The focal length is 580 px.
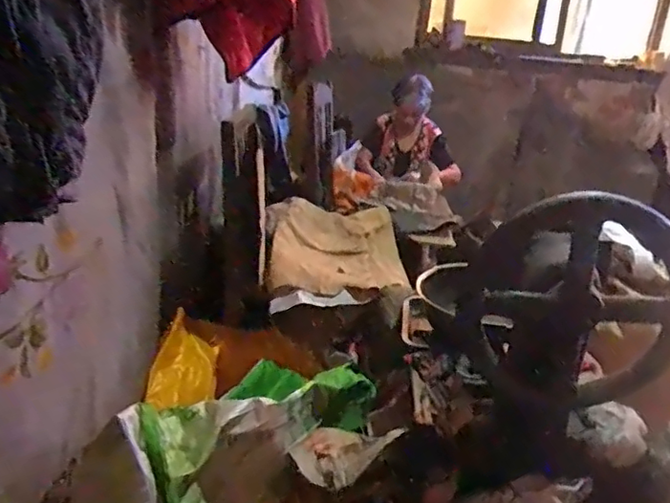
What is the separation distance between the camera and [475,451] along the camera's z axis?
43.91 inches

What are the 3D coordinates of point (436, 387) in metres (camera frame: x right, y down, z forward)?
(0.200, 0.269, 1.154)

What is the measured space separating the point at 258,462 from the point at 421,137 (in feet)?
6.915

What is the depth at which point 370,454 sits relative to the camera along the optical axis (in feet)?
3.484

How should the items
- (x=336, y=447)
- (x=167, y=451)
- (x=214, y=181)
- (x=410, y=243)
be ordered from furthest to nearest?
1. (x=410, y=243)
2. (x=214, y=181)
3. (x=336, y=447)
4. (x=167, y=451)

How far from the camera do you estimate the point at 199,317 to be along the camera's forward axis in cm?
153.3

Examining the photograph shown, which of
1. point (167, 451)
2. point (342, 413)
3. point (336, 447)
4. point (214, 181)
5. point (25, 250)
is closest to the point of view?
point (25, 250)

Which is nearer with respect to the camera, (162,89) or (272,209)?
(162,89)

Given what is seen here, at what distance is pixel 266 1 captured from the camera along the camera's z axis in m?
1.175

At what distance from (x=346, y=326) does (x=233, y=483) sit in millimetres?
520

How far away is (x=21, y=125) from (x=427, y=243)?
1.542m

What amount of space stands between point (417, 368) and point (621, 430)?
1.245 feet

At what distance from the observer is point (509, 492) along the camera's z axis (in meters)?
1.077

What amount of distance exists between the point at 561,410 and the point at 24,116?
95.9 centimetres

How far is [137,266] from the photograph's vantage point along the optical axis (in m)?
1.433

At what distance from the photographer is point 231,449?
1.046 meters

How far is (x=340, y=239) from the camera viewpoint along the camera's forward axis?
176.1 cm

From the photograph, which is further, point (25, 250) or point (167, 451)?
point (167, 451)

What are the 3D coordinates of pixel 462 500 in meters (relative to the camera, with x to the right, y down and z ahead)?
(0.242, 0.473, 1.110)

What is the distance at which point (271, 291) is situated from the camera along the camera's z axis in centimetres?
152.8

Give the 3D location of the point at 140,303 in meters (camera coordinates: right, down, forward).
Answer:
(-0.483, 0.129, 1.445)

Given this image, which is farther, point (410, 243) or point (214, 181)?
point (410, 243)

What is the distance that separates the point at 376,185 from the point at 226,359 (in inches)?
29.64
